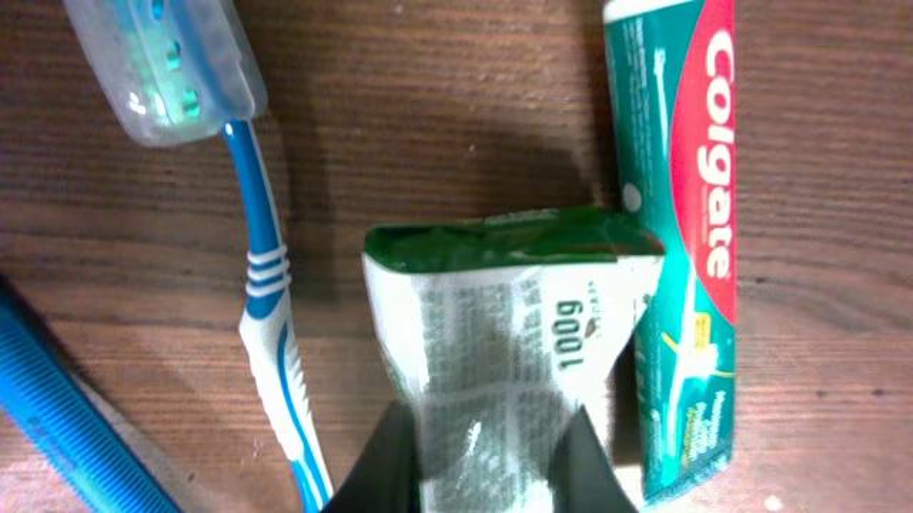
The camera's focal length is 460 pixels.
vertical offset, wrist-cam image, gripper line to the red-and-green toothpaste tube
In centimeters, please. 7.2 centimetres up
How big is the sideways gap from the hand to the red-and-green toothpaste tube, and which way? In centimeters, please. 3.8 centimetres to the right
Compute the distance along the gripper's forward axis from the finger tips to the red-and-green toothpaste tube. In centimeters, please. 1.8 centimetres
